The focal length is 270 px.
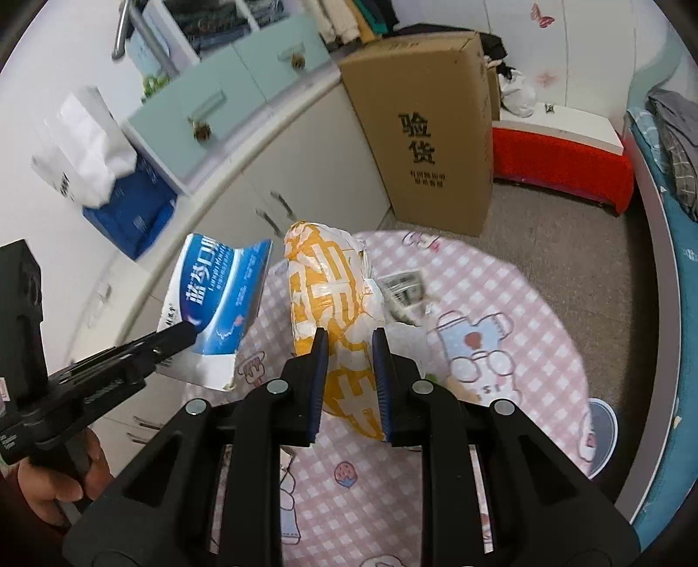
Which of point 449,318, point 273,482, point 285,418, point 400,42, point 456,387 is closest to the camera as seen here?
point 273,482

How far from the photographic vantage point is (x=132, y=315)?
456 millimetres

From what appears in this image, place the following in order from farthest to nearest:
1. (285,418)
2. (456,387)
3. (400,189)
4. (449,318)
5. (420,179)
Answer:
(400,189) > (420,179) > (449,318) > (456,387) > (285,418)

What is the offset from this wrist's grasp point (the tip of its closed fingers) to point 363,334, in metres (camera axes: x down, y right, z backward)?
(-0.005, 0.005, 0.004)

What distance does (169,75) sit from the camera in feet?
1.48

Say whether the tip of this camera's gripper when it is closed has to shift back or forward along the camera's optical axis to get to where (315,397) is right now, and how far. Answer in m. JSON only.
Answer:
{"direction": "back", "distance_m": 0.048}

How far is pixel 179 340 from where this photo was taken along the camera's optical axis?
0.490 ft

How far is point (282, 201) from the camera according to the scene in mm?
745

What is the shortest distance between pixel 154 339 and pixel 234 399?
0.790 feet

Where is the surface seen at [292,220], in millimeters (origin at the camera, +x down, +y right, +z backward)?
(-150, -179, -809)

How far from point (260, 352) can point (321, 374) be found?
0.30 meters

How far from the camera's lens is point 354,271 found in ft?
0.45

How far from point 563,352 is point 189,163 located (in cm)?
83.7

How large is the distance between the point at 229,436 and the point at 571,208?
1518 millimetres

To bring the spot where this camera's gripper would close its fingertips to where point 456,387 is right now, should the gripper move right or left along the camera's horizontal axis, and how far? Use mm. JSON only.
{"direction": "right", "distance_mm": 106}

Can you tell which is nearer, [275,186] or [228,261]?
[228,261]

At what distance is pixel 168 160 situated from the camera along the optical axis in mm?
526

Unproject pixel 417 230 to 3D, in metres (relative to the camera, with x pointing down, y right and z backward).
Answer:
(-0.185, 0.316, -1.253)

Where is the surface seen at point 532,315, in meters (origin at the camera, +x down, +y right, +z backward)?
(0.053, 0.203, -0.250)

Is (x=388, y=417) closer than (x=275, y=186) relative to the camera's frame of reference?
Yes

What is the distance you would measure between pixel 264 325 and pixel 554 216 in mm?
1327

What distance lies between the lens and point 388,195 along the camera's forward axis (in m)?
1.21

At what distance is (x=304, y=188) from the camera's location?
81.1cm

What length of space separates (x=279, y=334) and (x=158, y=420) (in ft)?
1.93

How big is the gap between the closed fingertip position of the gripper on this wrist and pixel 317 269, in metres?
0.04

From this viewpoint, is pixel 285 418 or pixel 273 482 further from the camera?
pixel 285 418

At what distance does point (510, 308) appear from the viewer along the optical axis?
0.870 feet
